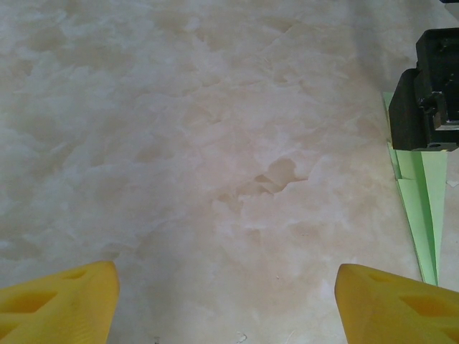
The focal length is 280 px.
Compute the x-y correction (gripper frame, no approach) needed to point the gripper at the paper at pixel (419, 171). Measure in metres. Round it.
right by 0.18 / down by 0.04

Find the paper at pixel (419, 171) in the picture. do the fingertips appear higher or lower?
lower

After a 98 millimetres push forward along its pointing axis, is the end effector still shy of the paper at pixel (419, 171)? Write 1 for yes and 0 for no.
1

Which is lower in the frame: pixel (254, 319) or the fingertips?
pixel (254, 319)

